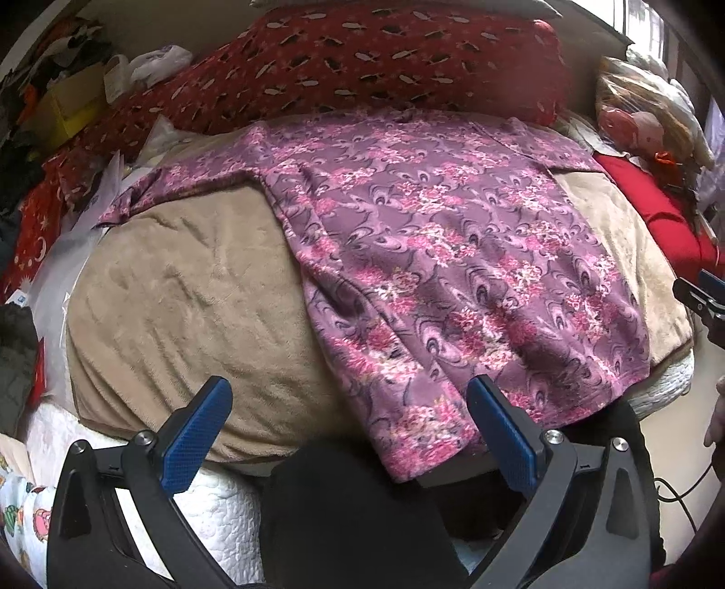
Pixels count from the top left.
- Find a tan blanket and give the pixel.
= (181, 308)
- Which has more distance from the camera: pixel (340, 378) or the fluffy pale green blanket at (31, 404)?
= not in view
